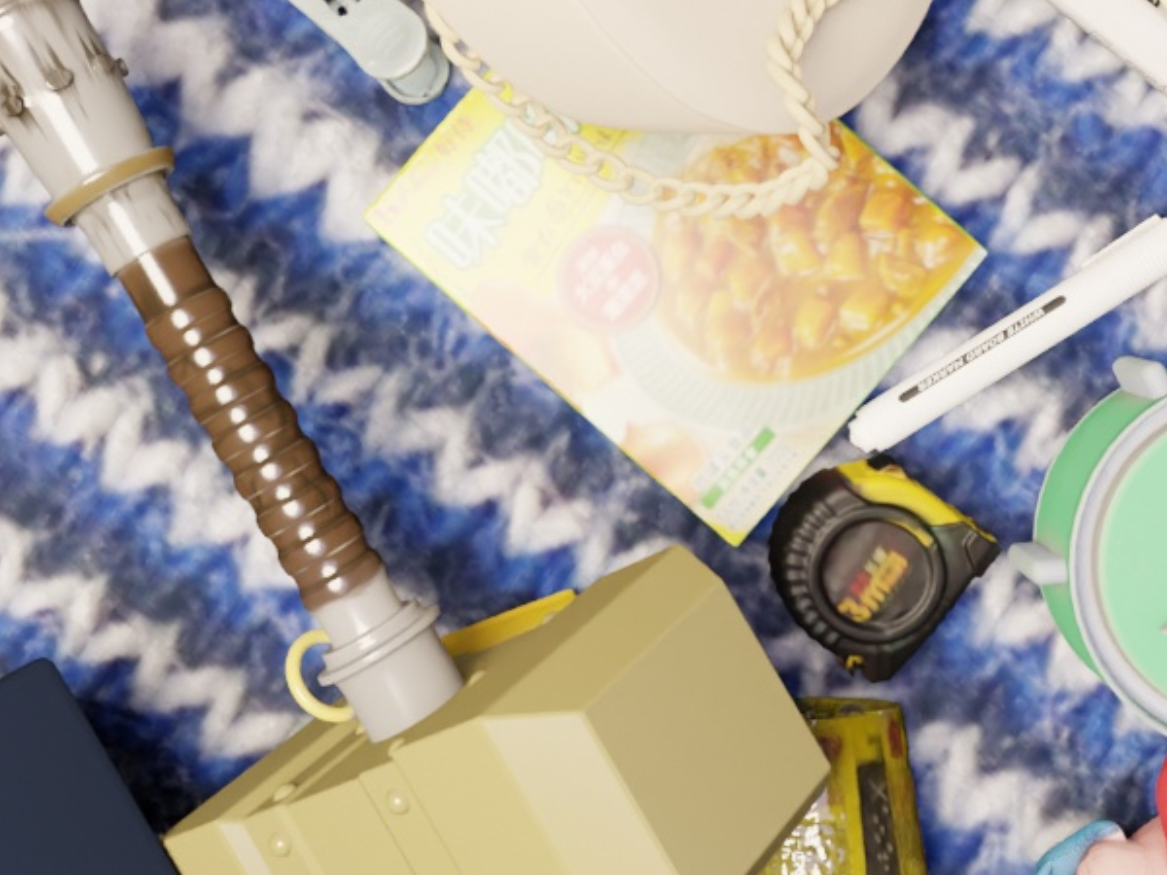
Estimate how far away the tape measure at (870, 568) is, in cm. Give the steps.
Edges: (791, 493), (942, 621)
Physical span: about 6.7 cm
Span in the image = sqrt((942 - 791)^2 + (621 - 493)^2) = 198 px
Focal length: about 1780 px
Distance from the camera = focal length * physical span / span in the image = 1780 * 6.7 / 198 = 60.2 cm
